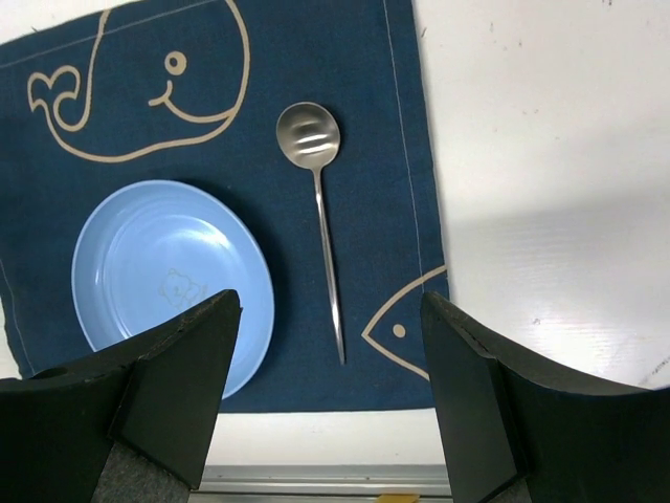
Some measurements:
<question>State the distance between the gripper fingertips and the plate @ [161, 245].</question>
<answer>Around 27.2 cm.</answer>
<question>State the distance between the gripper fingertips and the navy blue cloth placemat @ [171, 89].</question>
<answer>Around 28.8 cm.</answer>
